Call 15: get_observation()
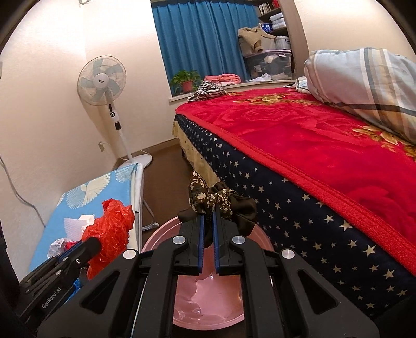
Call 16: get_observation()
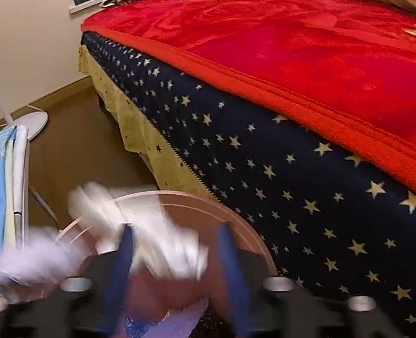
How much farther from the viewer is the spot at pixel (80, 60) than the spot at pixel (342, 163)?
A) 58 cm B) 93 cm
B

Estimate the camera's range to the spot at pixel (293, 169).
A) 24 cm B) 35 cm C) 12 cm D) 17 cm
D

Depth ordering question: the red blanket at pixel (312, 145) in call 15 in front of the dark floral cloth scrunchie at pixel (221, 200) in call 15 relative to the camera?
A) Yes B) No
B

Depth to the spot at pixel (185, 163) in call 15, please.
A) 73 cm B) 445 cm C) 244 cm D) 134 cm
D

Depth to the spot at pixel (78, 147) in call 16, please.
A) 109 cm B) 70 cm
A

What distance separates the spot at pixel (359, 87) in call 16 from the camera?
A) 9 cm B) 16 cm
B

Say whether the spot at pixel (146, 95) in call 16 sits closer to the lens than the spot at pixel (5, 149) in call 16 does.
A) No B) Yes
B

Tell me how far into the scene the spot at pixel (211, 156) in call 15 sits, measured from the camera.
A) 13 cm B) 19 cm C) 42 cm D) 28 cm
C

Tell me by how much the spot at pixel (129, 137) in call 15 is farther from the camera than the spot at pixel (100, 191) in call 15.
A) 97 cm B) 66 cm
A

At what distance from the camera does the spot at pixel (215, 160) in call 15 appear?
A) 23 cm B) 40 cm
B

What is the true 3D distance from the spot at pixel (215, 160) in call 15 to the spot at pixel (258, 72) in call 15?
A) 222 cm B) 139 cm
A

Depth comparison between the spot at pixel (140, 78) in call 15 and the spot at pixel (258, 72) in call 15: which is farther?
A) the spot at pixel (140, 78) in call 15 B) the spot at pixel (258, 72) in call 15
B

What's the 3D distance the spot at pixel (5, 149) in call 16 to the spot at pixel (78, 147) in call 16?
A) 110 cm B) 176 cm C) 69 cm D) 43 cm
C

